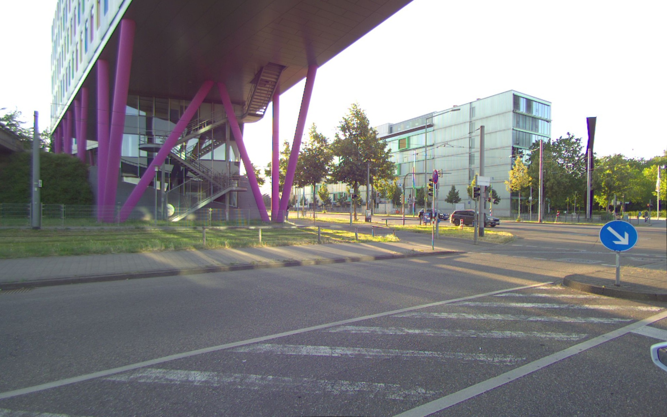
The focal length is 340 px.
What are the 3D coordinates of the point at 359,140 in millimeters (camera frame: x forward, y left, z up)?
(40107, -2778, 7954)

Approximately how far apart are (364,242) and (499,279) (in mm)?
7648

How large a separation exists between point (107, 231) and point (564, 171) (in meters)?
67.6

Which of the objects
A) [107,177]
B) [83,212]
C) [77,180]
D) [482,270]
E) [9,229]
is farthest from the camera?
[77,180]

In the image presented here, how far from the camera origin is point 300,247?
12538 millimetres

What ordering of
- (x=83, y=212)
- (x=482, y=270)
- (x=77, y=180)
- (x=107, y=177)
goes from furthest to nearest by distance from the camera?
(x=77, y=180), (x=83, y=212), (x=107, y=177), (x=482, y=270)

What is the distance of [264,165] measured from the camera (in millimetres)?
59096

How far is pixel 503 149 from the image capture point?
7471cm

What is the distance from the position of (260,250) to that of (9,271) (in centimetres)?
608

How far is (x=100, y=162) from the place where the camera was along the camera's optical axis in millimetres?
25623

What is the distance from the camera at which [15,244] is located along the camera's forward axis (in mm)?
12278

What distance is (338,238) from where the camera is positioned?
623 inches

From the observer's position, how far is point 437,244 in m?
16.2

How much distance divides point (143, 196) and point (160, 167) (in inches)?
183

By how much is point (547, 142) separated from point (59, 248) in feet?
276

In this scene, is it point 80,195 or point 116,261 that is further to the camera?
point 80,195

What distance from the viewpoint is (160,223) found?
2368 cm

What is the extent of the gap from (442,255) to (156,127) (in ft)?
104

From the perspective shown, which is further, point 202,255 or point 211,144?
point 211,144

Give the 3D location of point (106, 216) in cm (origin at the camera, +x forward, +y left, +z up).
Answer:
(2462, 1656, -39)

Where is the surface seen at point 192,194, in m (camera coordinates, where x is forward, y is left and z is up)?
(34.76, 14.53, 1.64)

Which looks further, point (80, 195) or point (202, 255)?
point (80, 195)

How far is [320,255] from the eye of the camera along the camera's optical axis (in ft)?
36.0
